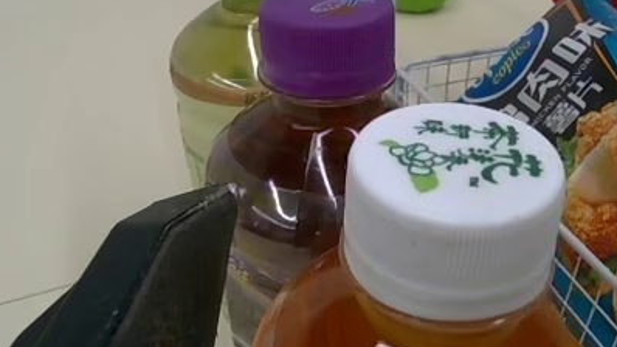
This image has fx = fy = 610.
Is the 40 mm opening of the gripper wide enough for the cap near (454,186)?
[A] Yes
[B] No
[A]
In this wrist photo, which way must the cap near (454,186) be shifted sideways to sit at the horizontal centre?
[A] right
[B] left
[B]
